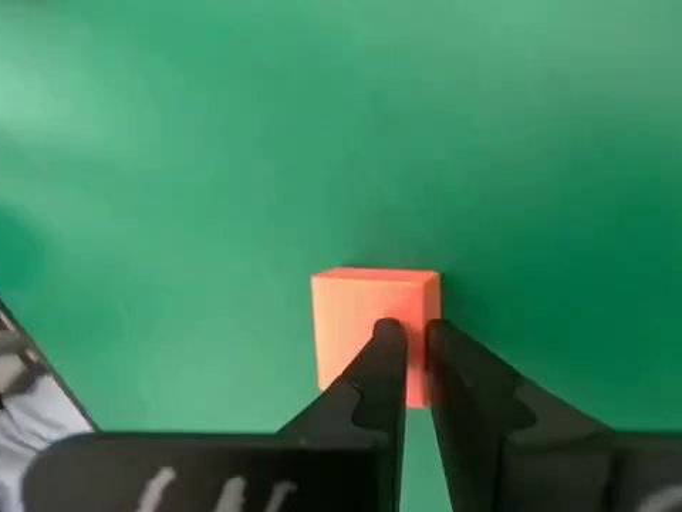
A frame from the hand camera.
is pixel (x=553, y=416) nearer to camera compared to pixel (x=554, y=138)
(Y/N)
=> Y
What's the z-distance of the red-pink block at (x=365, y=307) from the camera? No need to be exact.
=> From the lens, the red-pink block at (x=365, y=307) is about 4 inches away.
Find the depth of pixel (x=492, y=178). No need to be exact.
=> The z-distance from the camera to pixel (x=492, y=178) is 4 inches.
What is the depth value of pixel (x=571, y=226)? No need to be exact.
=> The estimated depth of pixel (x=571, y=226) from the camera is 4 inches.
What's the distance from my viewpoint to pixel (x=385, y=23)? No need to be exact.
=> The distance from the camera to pixel (x=385, y=23) is 4 inches.
